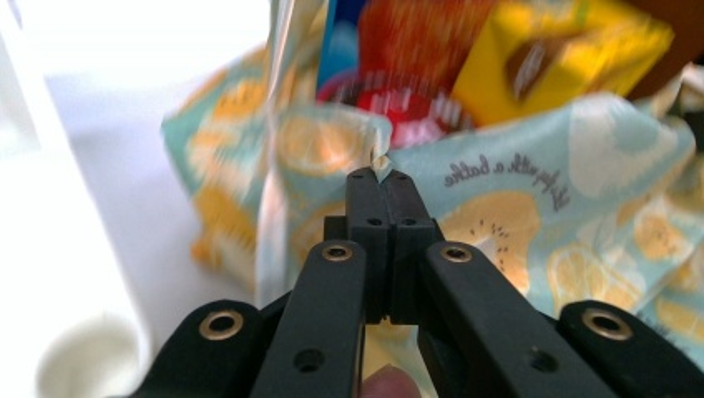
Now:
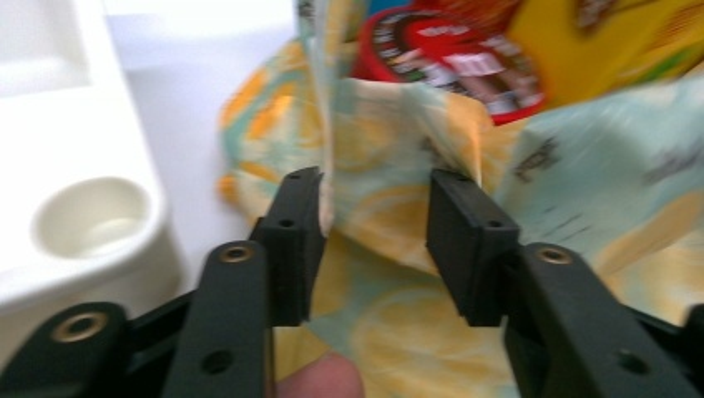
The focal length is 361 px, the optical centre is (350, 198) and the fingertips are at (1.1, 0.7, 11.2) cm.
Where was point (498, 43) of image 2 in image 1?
[441, 106]
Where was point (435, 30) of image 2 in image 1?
[383, 98]
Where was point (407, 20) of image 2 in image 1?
[359, 89]
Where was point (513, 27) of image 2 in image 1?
[455, 85]
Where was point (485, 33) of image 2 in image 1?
[429, 96]
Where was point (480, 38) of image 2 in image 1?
[425, 103]
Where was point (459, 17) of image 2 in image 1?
[404, 77]
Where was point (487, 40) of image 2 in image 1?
[430, 104]
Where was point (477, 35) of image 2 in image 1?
[421, 100]
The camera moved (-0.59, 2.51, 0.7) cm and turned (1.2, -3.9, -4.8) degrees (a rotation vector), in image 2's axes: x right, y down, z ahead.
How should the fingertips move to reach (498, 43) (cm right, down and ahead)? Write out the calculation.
Match in image 1: (441, 106)
Lens distortion: small
Corrected for the turn = (441, 106) rotated by (-1.2, 3.9, 4.8) degrees = (474, 121)
Disparity in y = 121 - 43 = 78 px
Pixels from centre = 121 - 198 = -77 px
Depth = (focal length * move down - pixels from centre * move ahead) / disparity = (361 * 2.51 - (-77) * 0.7) / 78 = (906.11 - (-53.9)) / 78 = 960.01 / 78 = 12.3 cm
Right of the camera = (x - centre x) * depth / focal length = (498 - 350) * 12.3 / 361 = 5.0 cm
Down from the camera = (y - centre y) * depth / focal length = (43 - 198) * 12.3 / 361 = -5.3 cm
Offset = (right, down, depth) - fingertips = (5.0, -5.3, 12.3) - (1.1, 0.7, 11.2) = (3.9, -6.0, 1.1) cm
Between the fingers? no
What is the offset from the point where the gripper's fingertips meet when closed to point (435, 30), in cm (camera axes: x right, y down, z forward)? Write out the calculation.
Match in image 1: (383, 98)
Lens distortion: small
Corrected for the turn = (383, 98) rotated by (-1.2, 3.9, 4.8) degrees = (416, 109)
Disparity in y = 109 - 30 = 79 px
Pixels from centre = 109 - 198 = -89 px
Depth = (focal length * move down - pixels from centre * move ahead) / disparity = (361 * 2.51 - (-89) * 0.7) / 79 = (906.11 - (-62.3)) / 79 = 968.41 / 79 = 12.3 cm
Right of the camera = (x - centre x) * depth / focal length = (435 - 350) * 12.3 / 361 = 2.9 cm
Down from the camera = (y - centre y) * depth / focal length = (30 - 198) * 12.3 / 361 = -5.7 cm
Offset = (right, down, depth) - fingertips = (2.9, -5.7, 12.3) - (1.1, 0.7, 11.2) = (1.8, -6.4, 1.1) cm
Between the fingers? no
